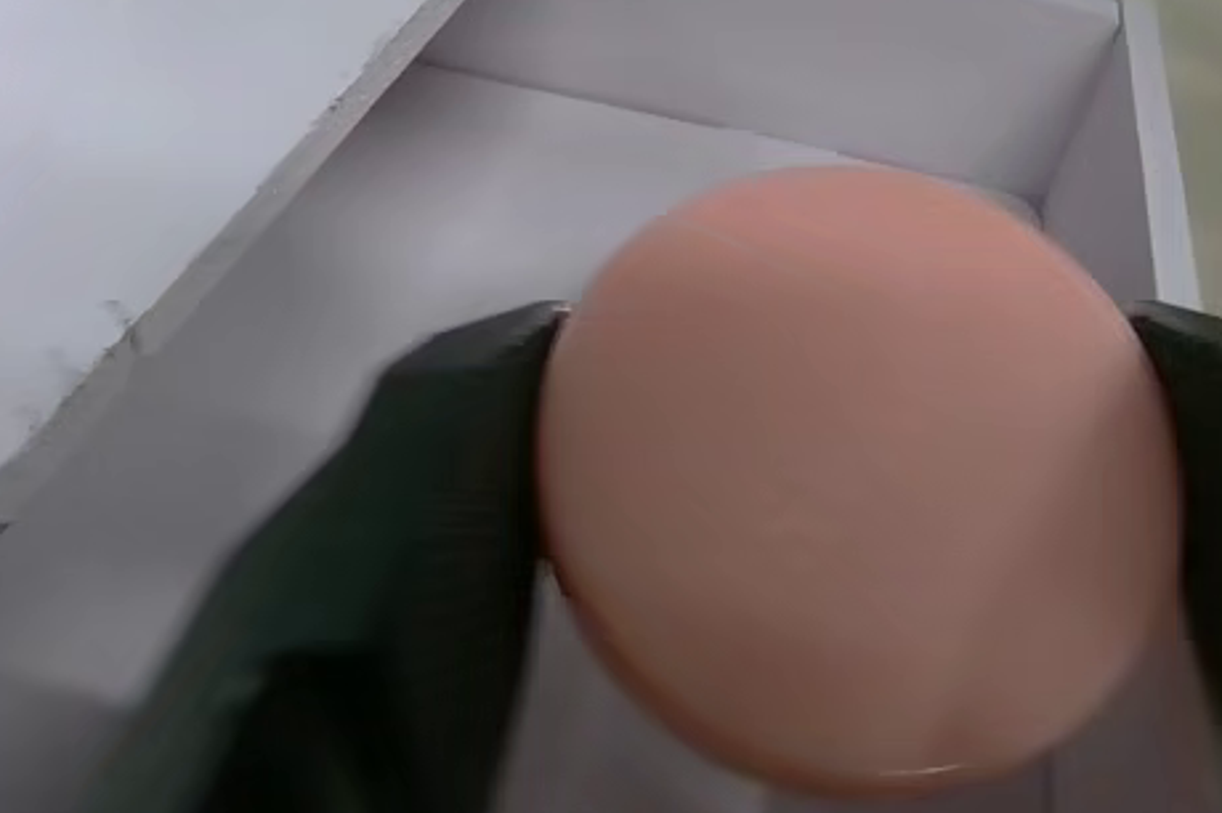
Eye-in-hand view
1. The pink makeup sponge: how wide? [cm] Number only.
4.9
